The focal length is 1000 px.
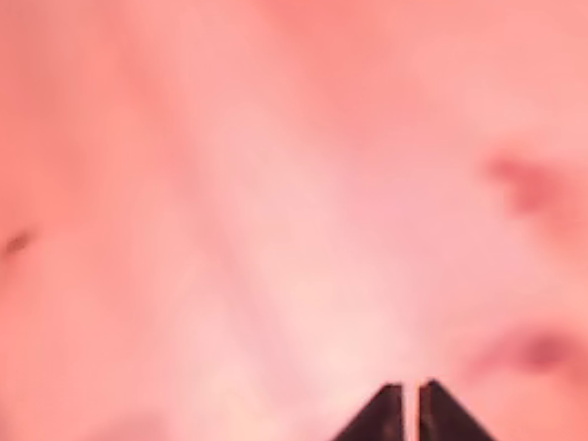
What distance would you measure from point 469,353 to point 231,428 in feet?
0.251

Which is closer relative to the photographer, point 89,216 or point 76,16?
point 89,216

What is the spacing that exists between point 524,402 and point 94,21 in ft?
0.775

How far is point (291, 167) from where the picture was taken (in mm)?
363

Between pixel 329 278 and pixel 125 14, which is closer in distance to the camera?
pixel 329 278

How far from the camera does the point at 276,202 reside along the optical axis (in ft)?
1.157

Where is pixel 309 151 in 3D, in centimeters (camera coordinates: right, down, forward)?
(0.6, -2.5, 36.7)

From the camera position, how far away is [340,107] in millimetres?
381

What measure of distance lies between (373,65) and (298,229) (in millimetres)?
87

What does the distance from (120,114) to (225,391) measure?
127mm

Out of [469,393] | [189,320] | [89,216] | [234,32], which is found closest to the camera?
[469,393]

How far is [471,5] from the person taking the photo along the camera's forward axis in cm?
41.6

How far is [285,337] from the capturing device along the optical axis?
31.8 cm

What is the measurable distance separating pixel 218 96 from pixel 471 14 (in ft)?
0.370

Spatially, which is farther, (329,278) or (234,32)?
(234,32)

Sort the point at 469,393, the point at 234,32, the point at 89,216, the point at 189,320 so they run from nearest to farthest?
1. the point at 469,393
2. the point at 189,320
3. the point at 89,216
4. the point at 234,32

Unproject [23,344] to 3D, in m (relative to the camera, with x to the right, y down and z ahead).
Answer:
(-0.084, 0.039, 0.321)

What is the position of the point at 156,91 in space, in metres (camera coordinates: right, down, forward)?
(-0.053, -0.050, 0.390)

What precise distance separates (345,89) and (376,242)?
7.6 cm

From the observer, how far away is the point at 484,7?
41.5cm

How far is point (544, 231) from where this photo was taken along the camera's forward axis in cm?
34.0

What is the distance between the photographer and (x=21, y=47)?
409mm

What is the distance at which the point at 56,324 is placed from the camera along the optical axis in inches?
12.81
